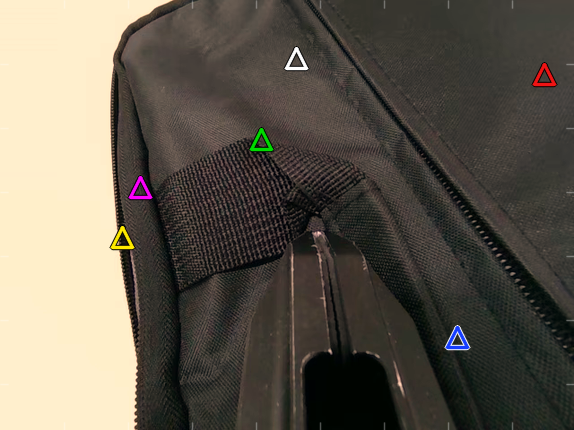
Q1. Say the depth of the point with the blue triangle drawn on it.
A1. 81 millimetres

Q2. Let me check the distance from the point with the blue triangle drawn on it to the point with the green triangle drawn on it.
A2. 84 millimetres

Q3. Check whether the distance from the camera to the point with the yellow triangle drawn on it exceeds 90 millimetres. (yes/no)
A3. Yes

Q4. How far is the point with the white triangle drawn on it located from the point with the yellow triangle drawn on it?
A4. 96 millimetres

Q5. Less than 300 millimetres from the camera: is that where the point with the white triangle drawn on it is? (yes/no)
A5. Yes

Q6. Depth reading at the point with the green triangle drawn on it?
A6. 123 millimetres

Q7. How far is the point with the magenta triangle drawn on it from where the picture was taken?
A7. 128 millimetres

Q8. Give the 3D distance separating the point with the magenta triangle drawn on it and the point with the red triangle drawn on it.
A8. 146 millimetres

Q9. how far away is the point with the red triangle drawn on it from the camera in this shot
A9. 117 millimetres

